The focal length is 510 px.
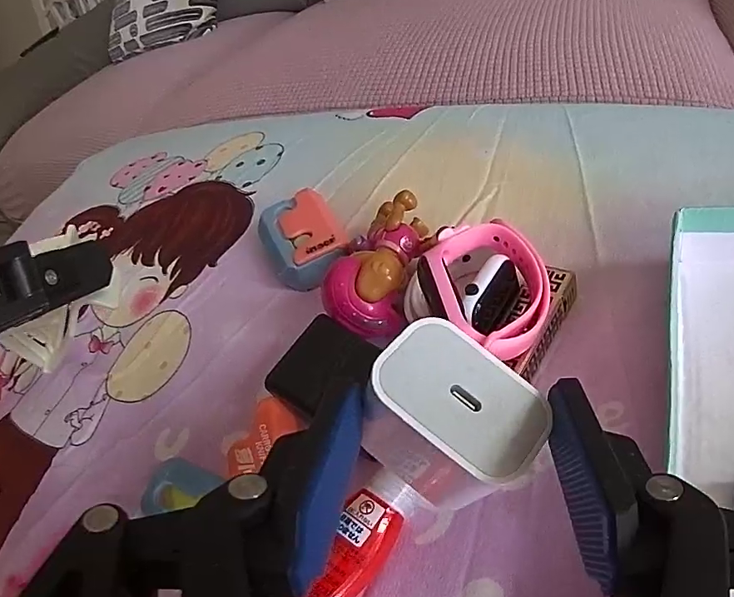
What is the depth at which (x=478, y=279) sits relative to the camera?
205mm

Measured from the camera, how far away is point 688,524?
0.061 metres

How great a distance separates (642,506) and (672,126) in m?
0.291

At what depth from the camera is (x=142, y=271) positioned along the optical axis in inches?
13.38

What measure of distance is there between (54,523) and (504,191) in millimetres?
314

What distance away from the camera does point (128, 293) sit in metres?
0.333

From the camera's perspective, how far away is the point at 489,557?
0.157 metres

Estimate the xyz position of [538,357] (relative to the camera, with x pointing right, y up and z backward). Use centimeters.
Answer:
(6.9, -2.5, -19.8)

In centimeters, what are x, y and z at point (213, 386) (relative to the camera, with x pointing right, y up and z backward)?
(-8.0, -4.6, -25.4)

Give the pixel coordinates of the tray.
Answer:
(676, 334)

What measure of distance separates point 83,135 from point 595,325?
2.970 feet

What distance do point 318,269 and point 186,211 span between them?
0.538 feet

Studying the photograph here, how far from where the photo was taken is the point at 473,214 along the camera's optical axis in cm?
27.4

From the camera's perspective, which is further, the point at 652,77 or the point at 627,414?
the point at 652,77

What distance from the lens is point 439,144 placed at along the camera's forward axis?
33.1cm

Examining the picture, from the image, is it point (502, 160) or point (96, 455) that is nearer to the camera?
point (96, 455)

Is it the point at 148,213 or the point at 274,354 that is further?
the point at 148,213

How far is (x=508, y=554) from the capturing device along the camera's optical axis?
15.5 cm
